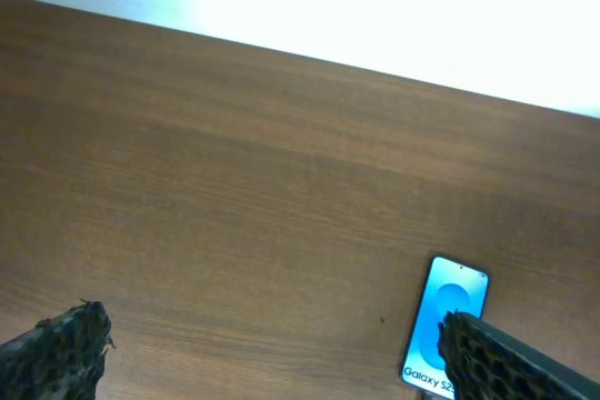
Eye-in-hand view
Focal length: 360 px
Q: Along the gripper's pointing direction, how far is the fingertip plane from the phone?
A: 28.5 centimetres.
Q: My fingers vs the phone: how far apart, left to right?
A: Right: 21.7 centimetres.
